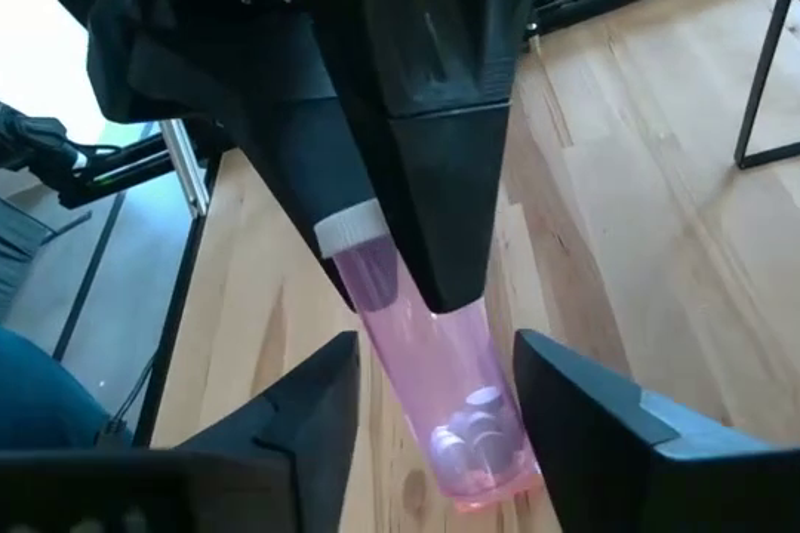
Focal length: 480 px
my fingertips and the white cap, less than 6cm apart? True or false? true
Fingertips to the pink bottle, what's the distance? about 0.9cm
